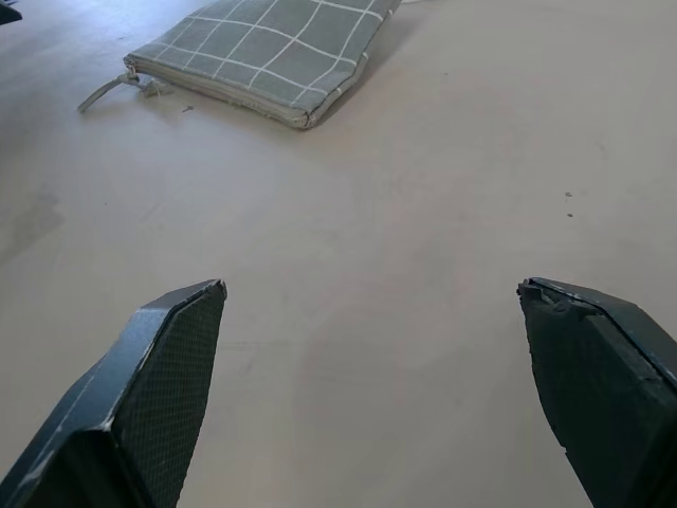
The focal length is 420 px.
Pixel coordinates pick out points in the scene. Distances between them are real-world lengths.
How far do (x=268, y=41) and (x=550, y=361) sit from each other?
0.969 ft

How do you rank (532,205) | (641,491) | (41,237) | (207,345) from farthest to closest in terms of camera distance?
(41,237) → (532,205) → (207,345) → (641,491)

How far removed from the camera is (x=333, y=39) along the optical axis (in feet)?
0.929

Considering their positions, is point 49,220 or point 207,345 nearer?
point 207,345

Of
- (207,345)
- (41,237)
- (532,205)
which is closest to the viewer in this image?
(207,345)

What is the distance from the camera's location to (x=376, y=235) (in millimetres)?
190

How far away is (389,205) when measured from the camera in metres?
0.201

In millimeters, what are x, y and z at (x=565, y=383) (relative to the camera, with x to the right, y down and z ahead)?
(43, 25, 78)

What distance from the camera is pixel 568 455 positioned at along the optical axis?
0.076m

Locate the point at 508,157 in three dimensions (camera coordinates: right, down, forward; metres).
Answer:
(0.084, -0.047, 0.202)

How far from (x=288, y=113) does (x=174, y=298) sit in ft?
0.685

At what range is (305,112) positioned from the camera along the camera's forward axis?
258mm

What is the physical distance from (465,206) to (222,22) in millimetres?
271

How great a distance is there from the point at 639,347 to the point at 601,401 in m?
0.011

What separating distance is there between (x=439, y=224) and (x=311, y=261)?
60 millimetres

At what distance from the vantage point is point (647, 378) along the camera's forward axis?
60 mm

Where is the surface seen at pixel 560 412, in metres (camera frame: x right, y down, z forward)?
(0.043, 0.030, 0.079)

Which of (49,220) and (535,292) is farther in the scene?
(49,220)

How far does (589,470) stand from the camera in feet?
0.228

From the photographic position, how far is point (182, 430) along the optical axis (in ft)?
0.238

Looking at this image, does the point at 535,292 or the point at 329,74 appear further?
the point at 329,74

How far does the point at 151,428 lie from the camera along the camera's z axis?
0.204 ft
